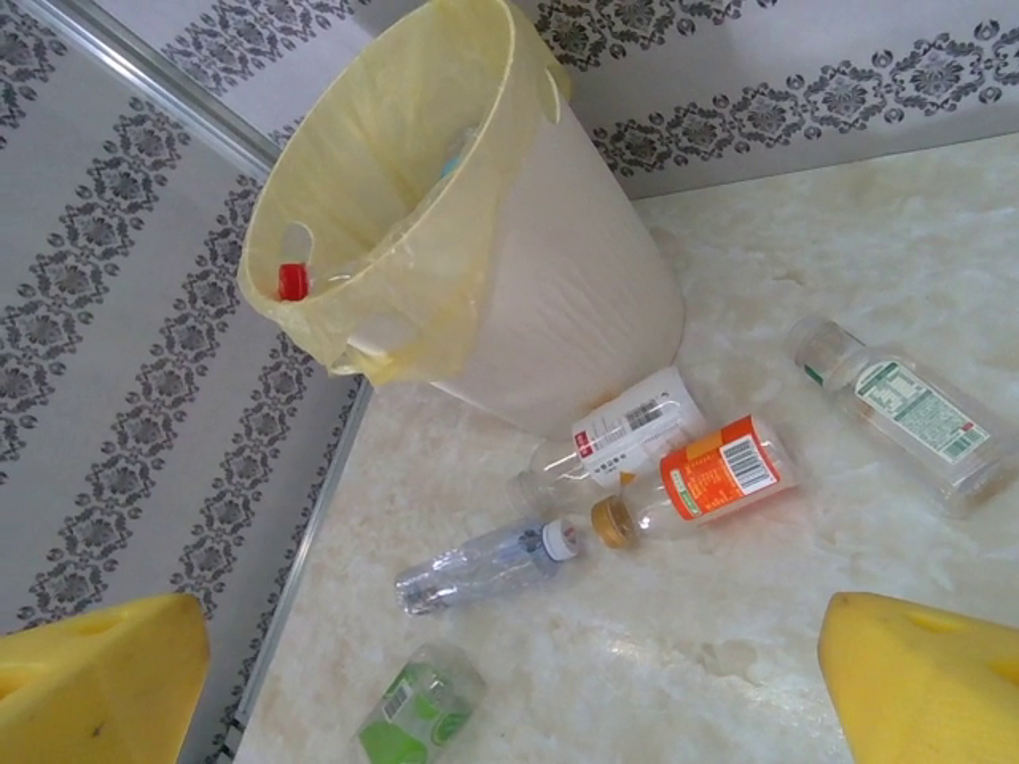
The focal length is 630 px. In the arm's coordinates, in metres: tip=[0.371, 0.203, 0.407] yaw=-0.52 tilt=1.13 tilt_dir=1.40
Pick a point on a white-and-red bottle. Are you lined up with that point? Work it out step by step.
White-and-red bottle: at (631, 433)
Where the gripper would land if lowered straight down: (912, 737)
Error right in the picture ≈ -0.121 m
Error up in the picture ≈ 0.212 m
Picture right, in the arm's axes = (cos(yaw), sin(yaw)) = (cos(-0.52), sin(-0.52)) = (0.868, -0.497)
Picture up, in the arm's axes = (-sin(yaw), cos(yaw)) = (0.497, 0.868)
Move = error right × picture right + error up × picture up = -0.121 × (0.868, -0.497) + 0.212 × (0.497, 0.868) = (0.000, 0.244) m
New position = tip + move = (0.371, 0.203) + (0.000, 0.244) = (0.371, 0.447) m
Length of the move = √(0.000² + 0.244²) = 0.244 m
Lined up (within 0.02 m)? 0.244 ≥ 0.02, so no
